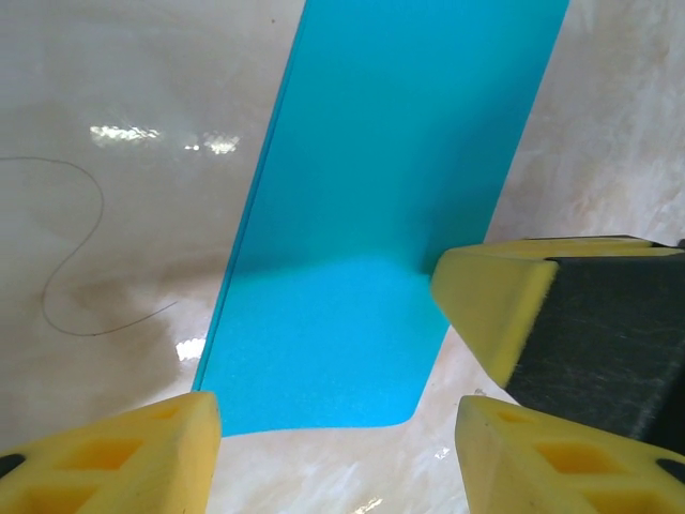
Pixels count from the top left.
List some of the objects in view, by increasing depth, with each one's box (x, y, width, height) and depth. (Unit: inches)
- yellow and black block: [432, 236, 253, 217]; 3.5 in
- blue notebook: [195, 0, 372, 436]; 4.7 in

